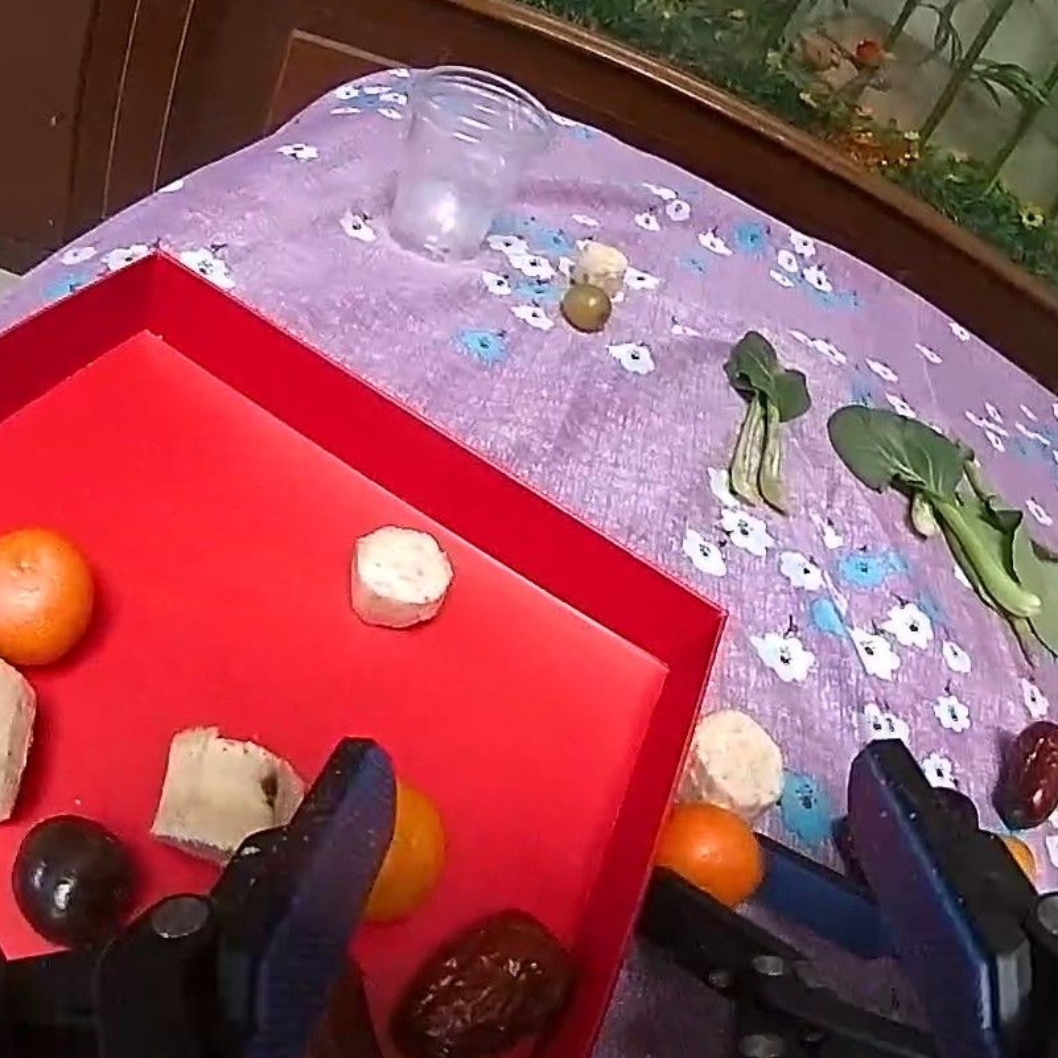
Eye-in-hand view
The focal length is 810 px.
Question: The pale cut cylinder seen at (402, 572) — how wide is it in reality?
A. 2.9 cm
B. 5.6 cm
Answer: A

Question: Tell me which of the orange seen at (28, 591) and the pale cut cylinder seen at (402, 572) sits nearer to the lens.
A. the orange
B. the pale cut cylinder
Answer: A

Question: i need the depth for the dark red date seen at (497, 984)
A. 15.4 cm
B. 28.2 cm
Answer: A

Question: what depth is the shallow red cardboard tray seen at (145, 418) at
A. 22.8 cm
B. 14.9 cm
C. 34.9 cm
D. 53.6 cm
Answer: A

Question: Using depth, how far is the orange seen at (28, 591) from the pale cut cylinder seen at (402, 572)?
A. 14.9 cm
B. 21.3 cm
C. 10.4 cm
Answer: C

